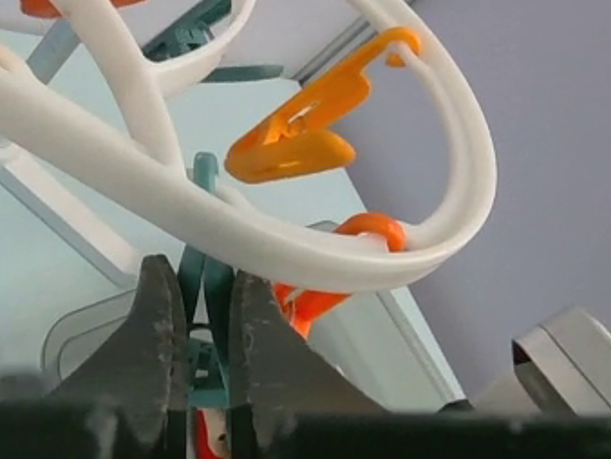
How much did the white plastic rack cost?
Can't tell the price from a photo.
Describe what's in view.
A dark two-fingered gripper holds a teal clip by a curved white plastic rack with orange and teal clips hanging on it, against a pale surface and a greyish-purple background.
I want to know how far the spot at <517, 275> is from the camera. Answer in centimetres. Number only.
97.5
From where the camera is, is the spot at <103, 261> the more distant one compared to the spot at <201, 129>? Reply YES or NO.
NO
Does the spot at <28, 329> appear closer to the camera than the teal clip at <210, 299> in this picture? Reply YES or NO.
NO
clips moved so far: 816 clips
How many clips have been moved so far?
816 clips
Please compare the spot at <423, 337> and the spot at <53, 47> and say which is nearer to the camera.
spot at <53, 47>
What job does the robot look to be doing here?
Handling clothespins on a hanging rack
